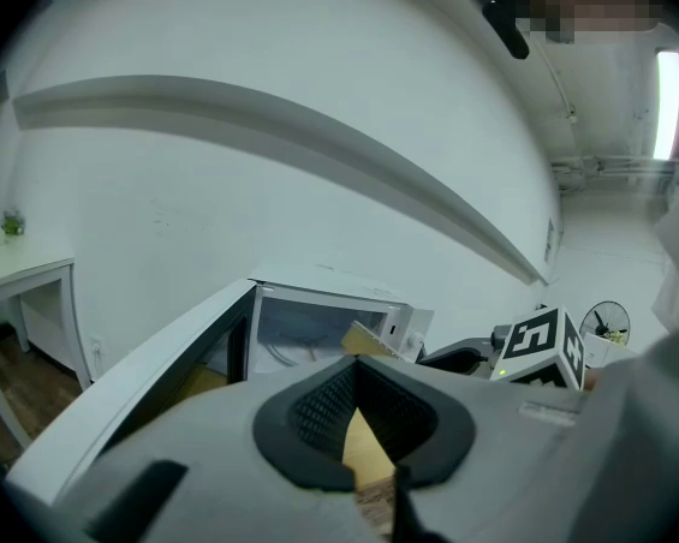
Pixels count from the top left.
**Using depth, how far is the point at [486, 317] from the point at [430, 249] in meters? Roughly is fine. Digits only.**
1.00

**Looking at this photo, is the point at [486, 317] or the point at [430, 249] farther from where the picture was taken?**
point at [486, 317]

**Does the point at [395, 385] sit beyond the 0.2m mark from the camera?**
No.

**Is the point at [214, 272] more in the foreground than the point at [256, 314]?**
No.

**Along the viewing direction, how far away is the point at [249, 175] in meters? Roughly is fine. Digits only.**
0.60

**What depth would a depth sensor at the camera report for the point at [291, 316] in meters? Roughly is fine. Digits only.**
0.59

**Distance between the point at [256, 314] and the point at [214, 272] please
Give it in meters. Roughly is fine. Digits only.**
0.45

